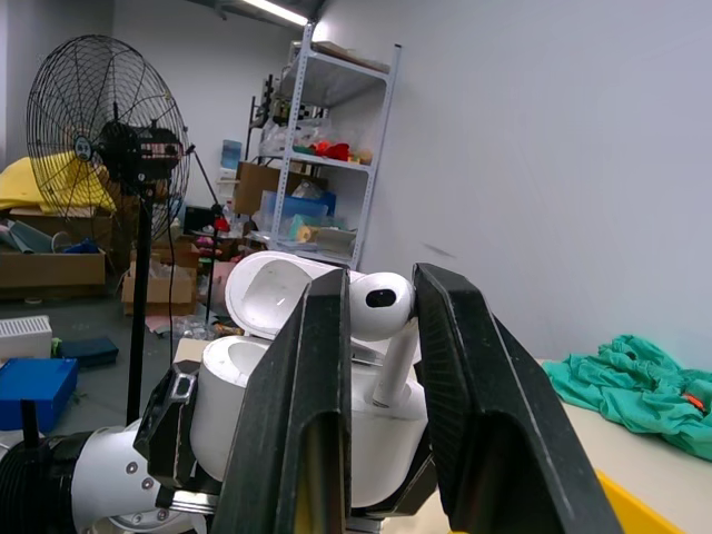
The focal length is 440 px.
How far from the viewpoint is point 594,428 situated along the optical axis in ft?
2.10

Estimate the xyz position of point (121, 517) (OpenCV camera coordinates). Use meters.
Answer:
(-0.121, 0.131, 0.227)

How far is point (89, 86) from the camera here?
3.748ft

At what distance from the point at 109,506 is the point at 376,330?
0.21 m

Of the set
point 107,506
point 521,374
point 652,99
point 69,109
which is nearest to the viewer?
point 521,374

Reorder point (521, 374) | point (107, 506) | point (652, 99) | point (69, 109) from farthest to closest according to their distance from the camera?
point (69, 109), point (652, 99), point (107, 506), point (521, 374)

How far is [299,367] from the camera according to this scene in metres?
0.06

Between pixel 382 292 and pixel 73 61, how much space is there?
1.38 m

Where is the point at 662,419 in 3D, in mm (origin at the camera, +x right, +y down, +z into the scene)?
(447, 218, 621)

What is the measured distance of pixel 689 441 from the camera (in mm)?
603

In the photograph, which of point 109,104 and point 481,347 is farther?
point 109,104

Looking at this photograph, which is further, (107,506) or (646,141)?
(646,141)

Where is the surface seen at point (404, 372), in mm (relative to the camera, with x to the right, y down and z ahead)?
(12, 24, 101)

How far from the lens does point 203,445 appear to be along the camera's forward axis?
147 mm

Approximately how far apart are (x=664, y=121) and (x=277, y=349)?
1030 mm

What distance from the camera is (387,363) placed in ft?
0.33

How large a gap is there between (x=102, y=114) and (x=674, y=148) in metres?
1.34

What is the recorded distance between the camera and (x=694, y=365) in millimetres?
743

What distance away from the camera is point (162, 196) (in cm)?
123.4

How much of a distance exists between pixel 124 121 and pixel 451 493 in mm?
1337

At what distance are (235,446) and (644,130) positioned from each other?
1050 millimetres

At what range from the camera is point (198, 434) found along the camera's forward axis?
15.1 cm
